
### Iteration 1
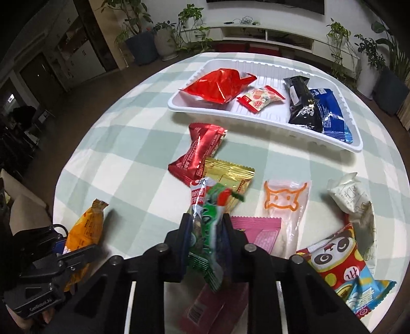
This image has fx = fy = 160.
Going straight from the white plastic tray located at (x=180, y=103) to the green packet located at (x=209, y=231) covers 180 millimeters.
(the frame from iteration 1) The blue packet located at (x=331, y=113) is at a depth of 151 millimeters.

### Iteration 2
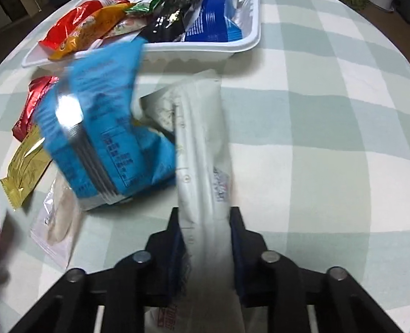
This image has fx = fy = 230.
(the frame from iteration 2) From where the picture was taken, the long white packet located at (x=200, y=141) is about 108 millimeters away.
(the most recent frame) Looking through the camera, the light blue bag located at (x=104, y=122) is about 98 millimeters away.
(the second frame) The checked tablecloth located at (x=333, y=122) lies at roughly 143 millimeters from the camera.
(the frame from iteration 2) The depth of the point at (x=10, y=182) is 138 millimeters.
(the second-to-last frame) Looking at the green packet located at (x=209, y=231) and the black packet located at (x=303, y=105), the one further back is the black packet.
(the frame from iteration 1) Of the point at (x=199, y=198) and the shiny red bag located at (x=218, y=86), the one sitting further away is the shiny red bag located at (x=218, y=86).
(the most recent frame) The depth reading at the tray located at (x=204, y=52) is 160 millimeters.
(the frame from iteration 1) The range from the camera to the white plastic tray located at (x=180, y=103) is 205 millimeters.
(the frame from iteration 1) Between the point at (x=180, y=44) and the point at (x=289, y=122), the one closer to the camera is the point at (x=289, y=122).
